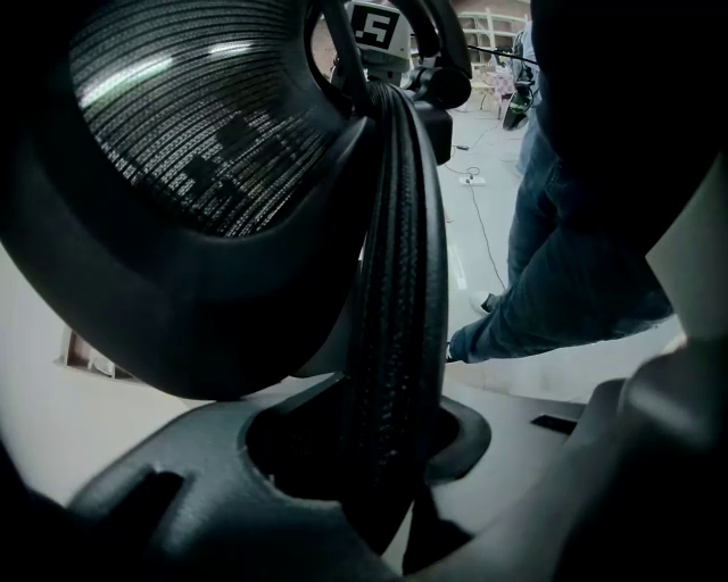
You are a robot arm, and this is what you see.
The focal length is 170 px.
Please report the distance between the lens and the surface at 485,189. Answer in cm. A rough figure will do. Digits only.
118

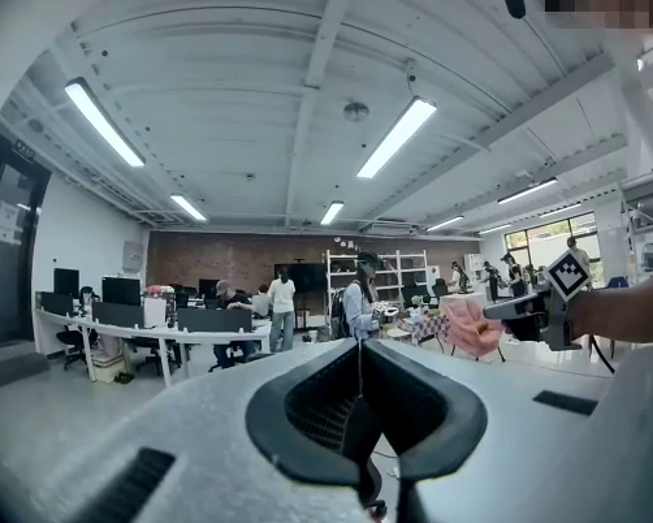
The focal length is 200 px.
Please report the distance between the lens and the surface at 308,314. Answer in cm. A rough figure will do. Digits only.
501

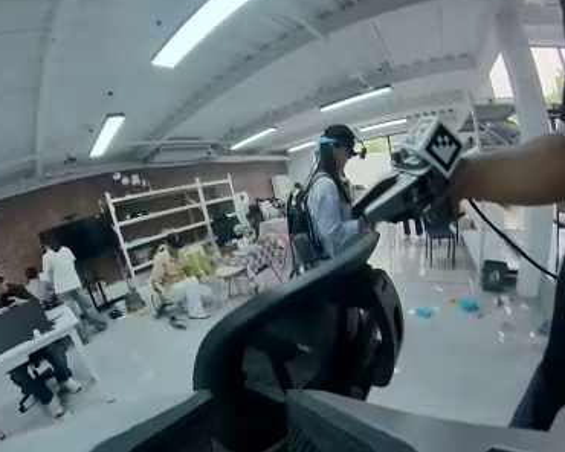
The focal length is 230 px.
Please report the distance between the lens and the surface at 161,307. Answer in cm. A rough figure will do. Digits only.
272

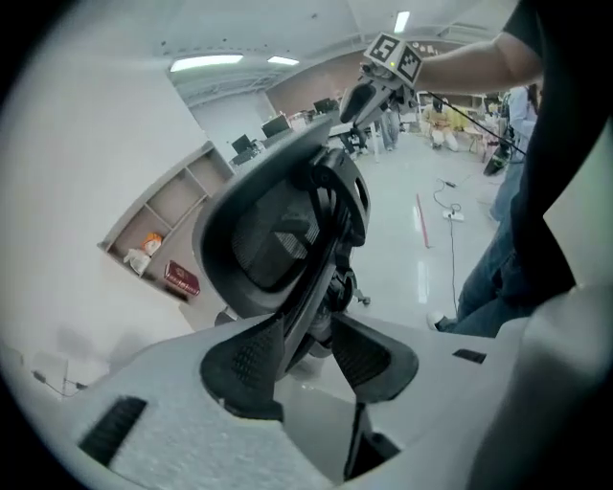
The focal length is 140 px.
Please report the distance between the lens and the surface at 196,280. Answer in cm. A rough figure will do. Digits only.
79

